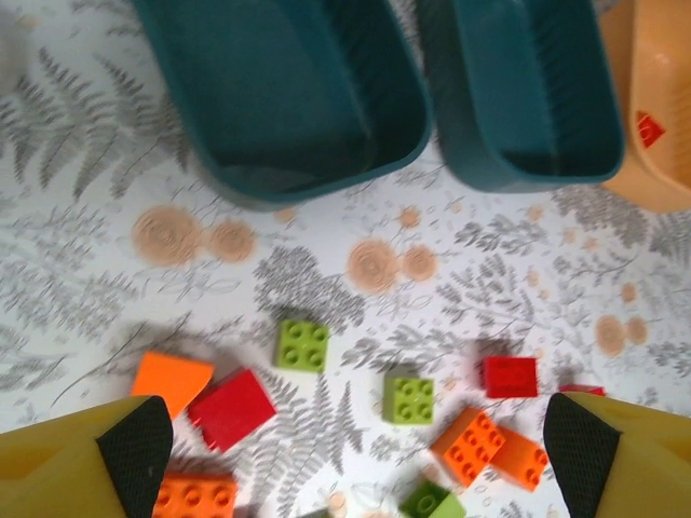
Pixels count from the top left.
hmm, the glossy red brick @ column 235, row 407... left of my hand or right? left
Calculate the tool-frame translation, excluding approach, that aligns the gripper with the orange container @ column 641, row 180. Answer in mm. right: 274 mm, then down: 33 mm
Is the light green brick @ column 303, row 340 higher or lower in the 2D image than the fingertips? higher
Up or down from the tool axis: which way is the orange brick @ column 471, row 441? down
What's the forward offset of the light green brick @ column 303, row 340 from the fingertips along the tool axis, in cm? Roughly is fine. 15 cm
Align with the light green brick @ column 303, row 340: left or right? left
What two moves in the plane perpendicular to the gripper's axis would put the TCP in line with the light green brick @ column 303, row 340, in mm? left: 32 mm, then down: 95 mm
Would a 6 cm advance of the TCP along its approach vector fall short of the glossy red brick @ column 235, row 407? yes
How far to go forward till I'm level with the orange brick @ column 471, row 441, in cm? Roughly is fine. 15 cm
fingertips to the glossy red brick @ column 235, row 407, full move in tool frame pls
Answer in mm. left: 67 mm, then down: 109 mm, then forward: 110 mm
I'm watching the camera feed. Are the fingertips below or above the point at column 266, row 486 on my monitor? above
